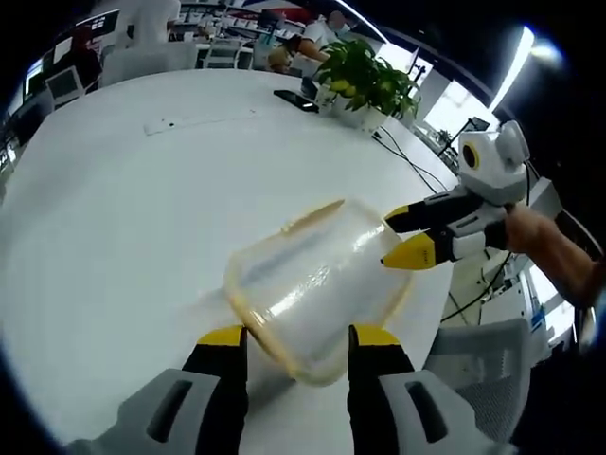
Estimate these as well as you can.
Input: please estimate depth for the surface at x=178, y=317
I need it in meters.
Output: Roughly 0.145 meters
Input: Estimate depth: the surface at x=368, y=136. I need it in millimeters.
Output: Roughly 618 millimeters
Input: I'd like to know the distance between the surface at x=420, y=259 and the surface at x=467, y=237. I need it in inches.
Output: Roughly 1.8 inches
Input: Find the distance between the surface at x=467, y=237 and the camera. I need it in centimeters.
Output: Roughly 12.0 centimeters
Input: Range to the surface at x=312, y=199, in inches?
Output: Roughly 11.9 inches
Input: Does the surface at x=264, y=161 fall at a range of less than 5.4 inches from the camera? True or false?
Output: False
